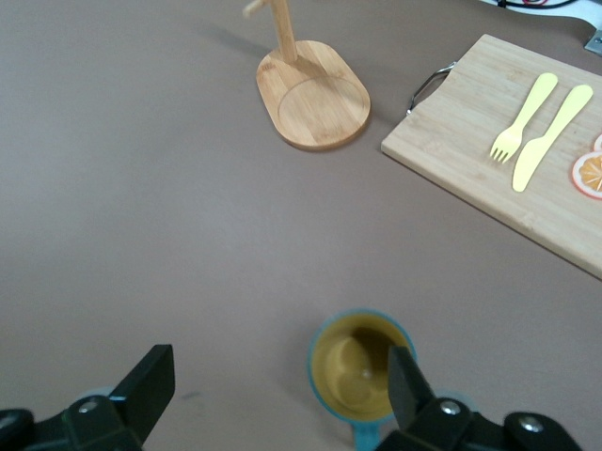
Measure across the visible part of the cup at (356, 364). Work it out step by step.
True size ≈ 8.2 cm
Edge pixels: (337, 416), (378, 311)
Apparent size = √((378 - 337)² + (416 - 311)²) = 113 px
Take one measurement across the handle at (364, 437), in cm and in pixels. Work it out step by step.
True size ≈ 1.8 cm
Edge pixels: (354, 438), (379, 436)
Apparent size = √((379 - 354)² + (438 - 436)²) = 25 px
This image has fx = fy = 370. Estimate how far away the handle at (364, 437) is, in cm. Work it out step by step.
Depth = focal length · true size / apparent size = 370 · 1.8 / 25 = 26.6 cm
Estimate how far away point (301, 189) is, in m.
0.46
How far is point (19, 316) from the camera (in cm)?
44.5
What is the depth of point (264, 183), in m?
0.48
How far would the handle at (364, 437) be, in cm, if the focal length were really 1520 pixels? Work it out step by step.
Depth = focal length · true size / apparent size = 1520 · 1.8 / 25 = 109.4 cm
